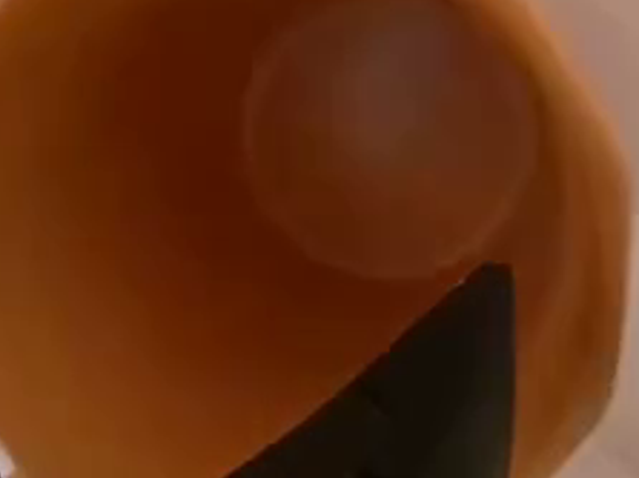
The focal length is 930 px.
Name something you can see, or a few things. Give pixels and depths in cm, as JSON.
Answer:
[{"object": "orange mug", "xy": [253, 193], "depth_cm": 19.6}]

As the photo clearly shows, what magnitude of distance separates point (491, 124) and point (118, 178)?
0.070 meters

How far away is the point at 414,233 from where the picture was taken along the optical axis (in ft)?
0.630

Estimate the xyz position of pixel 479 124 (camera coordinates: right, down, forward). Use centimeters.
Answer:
(3.2, -2.3, 18.2)

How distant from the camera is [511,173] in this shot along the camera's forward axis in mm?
183

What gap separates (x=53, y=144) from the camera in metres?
0.142

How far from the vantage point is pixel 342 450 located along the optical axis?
0.214 ft

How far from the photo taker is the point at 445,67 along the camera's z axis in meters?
0.181

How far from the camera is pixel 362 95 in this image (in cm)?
18.7

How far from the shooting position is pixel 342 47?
0.185 m

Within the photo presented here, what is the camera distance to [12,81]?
0.128m

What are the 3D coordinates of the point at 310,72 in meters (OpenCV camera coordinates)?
(-0.001, -0.033, 0.188)
